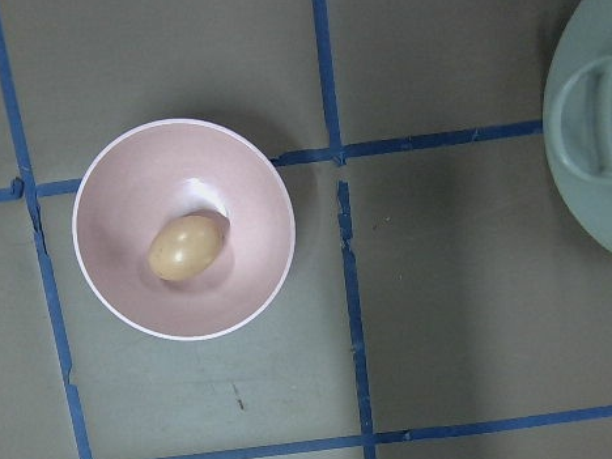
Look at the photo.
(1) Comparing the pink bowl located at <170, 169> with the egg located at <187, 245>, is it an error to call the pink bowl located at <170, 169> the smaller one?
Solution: yes
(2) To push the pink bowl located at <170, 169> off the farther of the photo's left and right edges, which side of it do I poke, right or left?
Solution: left
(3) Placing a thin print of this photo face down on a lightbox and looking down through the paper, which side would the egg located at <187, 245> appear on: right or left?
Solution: right
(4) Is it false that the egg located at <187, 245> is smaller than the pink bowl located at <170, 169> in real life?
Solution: no
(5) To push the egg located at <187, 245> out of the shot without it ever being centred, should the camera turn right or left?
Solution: right
